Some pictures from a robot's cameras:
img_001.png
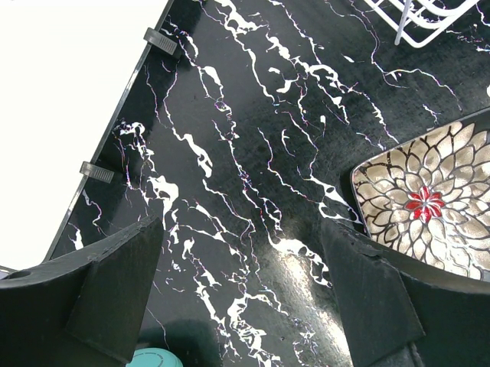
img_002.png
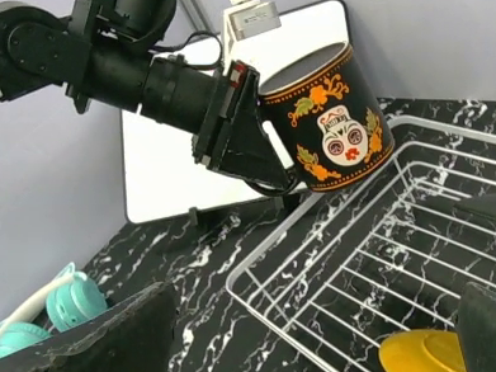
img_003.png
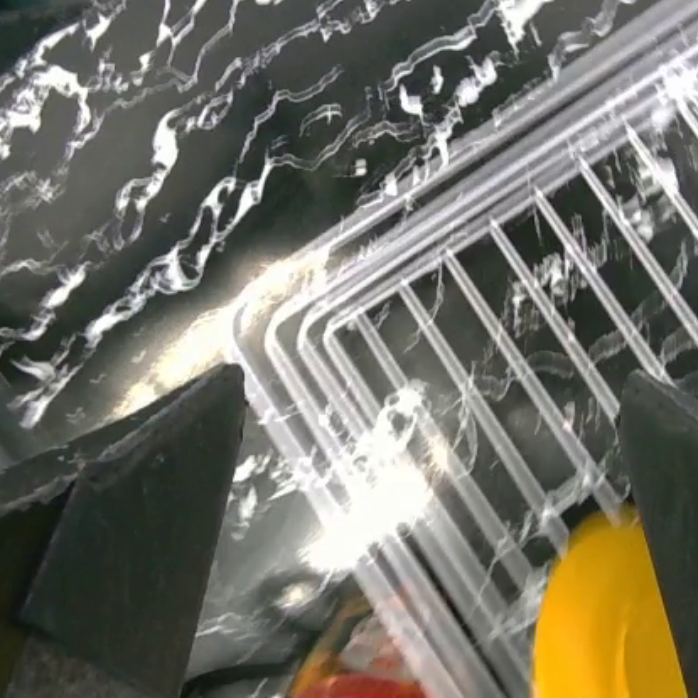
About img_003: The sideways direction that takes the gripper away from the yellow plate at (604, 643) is left.
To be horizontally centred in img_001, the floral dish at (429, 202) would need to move left.
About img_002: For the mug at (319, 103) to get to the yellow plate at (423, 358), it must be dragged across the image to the right.
